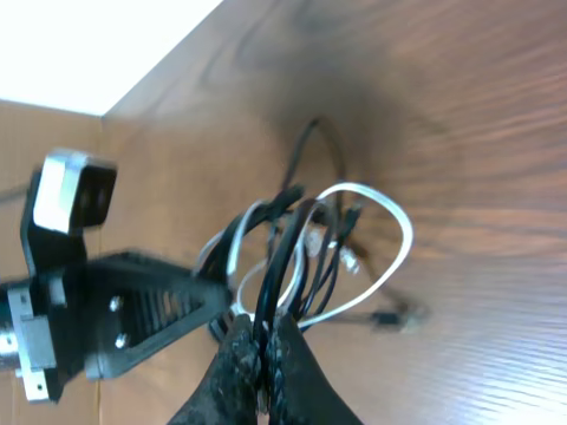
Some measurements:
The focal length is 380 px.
the spot at (321, 243) range from camera	0.334 m.
the spot at (398, 52) camera depth	0.314 m.
depth at the spot at (40, 24)	0.561 m.
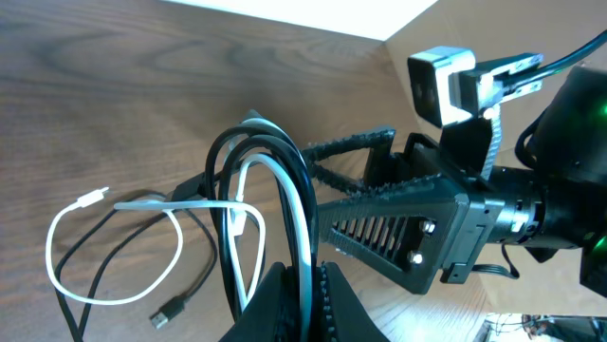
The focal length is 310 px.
the spot at (108, 275) range from camera	0.313 m.
the spot at (377, 281) camera depth	0.569 m.
depth at the spot at (65, 213)	0.306 m.
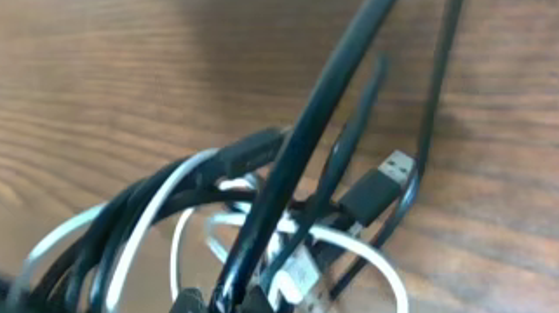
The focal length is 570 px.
the spot at (316, 53) range from camera	0.301 m.
the spot at (403, 272) camera depth	0.260 m.
depth at the spot at (479, 119)	0.251 m.
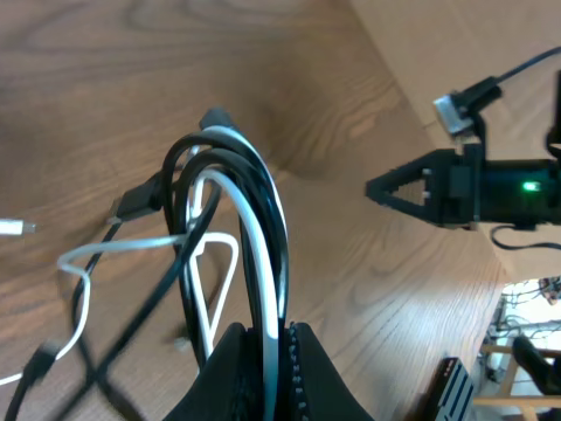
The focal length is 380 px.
the spot at (98, 173) range from camera	0.368 m.
the spot at (423, 323) camera depth	0.618 m.
depth at the spot at (103, 19)	0.428 m.
